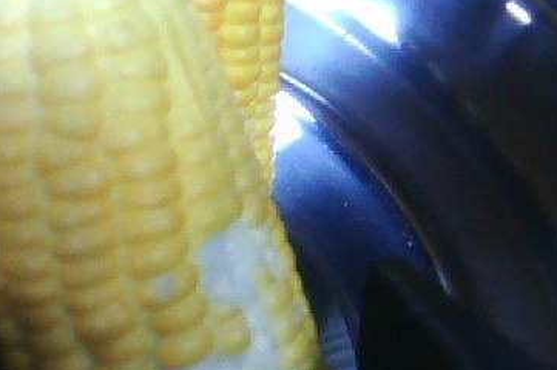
<question>What vertical jog, in the gripper frame, puts the fingertips in line with the corn @ column 139, row 292 in inches? Positive means up.</question>
<answer>0.8</answer>
<question>Measure the sideways offset of the corn @ column 139, row 292 from the jaws. (in inches) Use signs: + is right.</question>
<answer>-0.2</answer>
